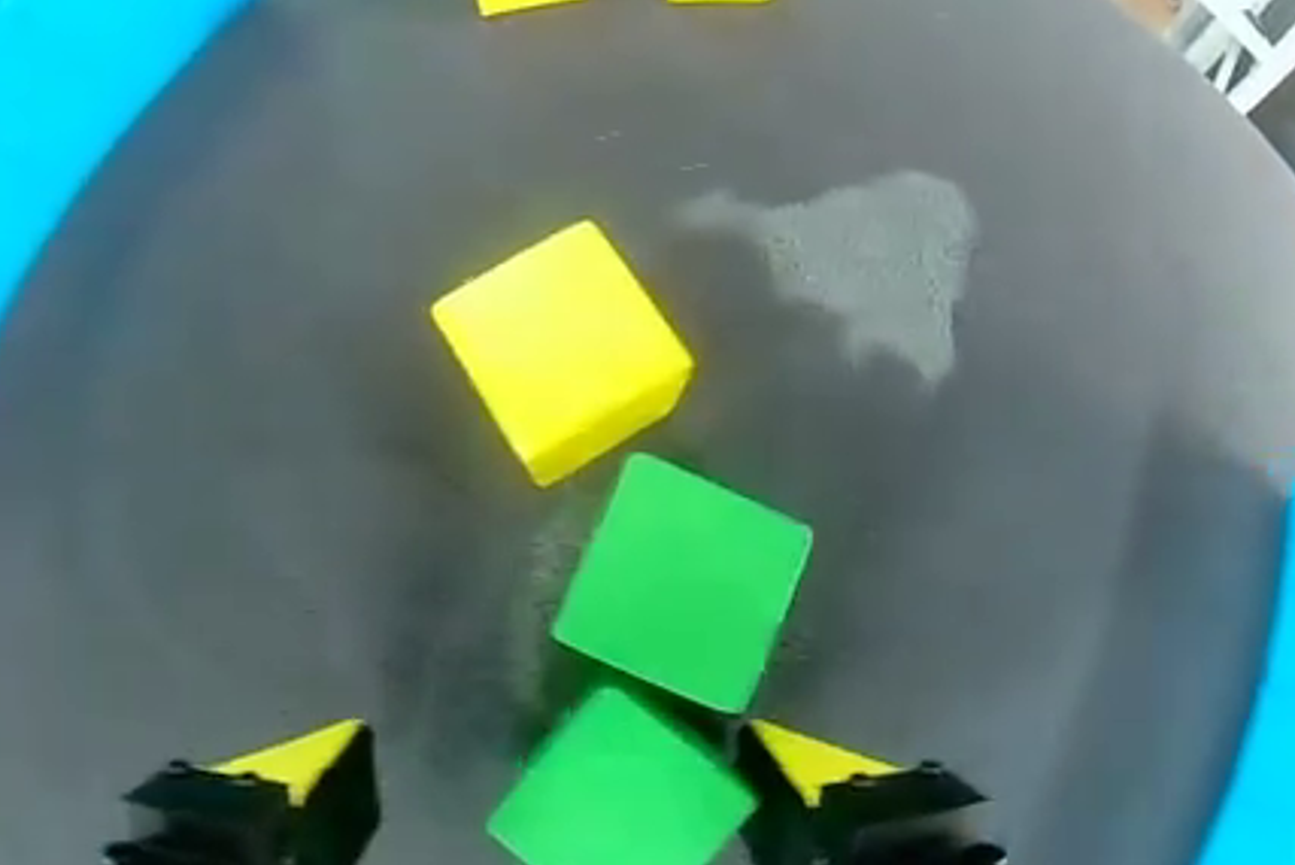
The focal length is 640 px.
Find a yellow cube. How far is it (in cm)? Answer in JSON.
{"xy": [562, 347], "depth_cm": 9.2}
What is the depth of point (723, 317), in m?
0.12
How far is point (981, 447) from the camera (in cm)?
11.5
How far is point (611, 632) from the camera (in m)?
0.08
